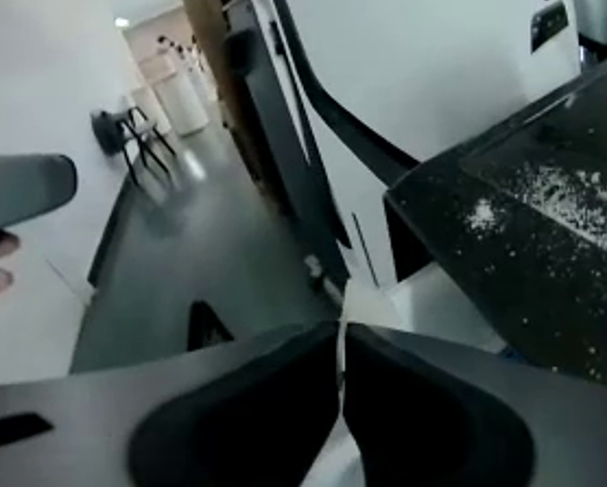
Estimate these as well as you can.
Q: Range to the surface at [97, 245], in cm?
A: Depth: 214.9 centimeters.
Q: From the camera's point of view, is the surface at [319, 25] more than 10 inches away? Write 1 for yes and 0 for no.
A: 1
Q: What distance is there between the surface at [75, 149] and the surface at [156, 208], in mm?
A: Best guess: 802 millimeters.
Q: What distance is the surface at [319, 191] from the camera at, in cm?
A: That's 67.8 centimeters.
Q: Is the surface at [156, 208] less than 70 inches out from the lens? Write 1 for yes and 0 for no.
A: 0
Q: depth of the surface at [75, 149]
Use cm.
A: The camera is 226.6 centimeters from the surface at [75, 149].
